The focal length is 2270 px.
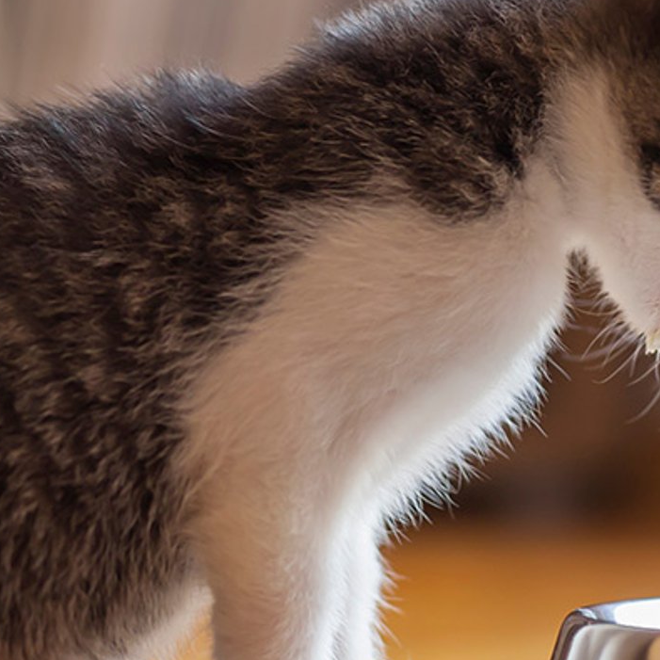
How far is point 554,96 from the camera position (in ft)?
4.18

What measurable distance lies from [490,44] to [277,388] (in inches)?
9.6

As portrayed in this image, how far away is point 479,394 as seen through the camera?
50.9 inches

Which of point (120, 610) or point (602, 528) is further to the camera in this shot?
point (602, 528)

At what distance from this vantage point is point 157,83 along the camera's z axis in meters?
1.38

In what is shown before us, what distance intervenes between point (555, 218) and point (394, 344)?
12 centimetres

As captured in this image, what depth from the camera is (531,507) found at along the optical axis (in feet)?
10.4

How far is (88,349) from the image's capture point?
125cm

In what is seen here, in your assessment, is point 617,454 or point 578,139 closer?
point 578,139

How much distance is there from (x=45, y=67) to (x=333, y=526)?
1.78 m

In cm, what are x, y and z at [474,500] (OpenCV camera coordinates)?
(20, 24, 320)

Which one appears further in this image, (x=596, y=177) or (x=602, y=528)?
(x=602, y=528)

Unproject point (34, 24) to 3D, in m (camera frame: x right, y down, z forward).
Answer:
(-0.38, -0.39, 2.92)

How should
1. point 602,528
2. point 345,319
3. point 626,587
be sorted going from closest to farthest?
point 345,319 < point 626,587 < point 602,528

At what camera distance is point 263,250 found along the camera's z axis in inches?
49.2

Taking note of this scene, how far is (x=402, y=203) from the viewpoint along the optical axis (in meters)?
1.24

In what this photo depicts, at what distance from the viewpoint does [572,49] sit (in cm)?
128

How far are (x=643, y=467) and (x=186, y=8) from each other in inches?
38.0

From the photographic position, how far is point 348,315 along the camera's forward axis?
1.22m

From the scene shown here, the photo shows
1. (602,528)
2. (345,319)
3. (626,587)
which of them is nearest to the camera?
(345,319)

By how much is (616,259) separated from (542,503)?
192 cm

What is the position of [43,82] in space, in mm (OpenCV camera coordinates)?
(-365, -316, 2918)

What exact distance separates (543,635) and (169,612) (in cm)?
65
